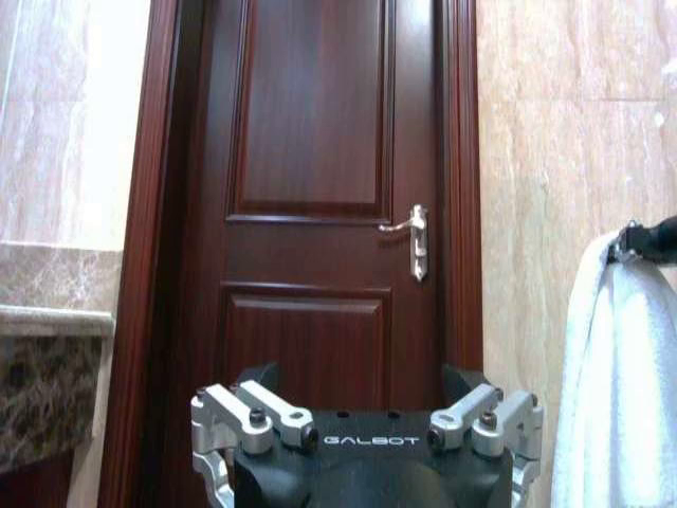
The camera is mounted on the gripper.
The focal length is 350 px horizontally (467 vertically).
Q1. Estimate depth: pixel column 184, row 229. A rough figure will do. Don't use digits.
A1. Ninety-four centimetres.

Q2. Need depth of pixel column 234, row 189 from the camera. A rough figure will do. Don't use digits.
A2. Ninety-five centimetres.

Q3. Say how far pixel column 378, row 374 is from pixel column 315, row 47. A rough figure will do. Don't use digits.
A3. Seventy centimetres.

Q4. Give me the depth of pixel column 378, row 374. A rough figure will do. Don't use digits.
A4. Eighty-six centimetres.

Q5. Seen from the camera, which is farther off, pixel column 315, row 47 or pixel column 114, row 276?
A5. Pixel column 315, row 47.

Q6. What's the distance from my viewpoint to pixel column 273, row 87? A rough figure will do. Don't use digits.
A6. Ninety-eight centimetres.

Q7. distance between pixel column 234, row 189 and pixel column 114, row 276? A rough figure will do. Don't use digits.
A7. Thirty-three centimetres.

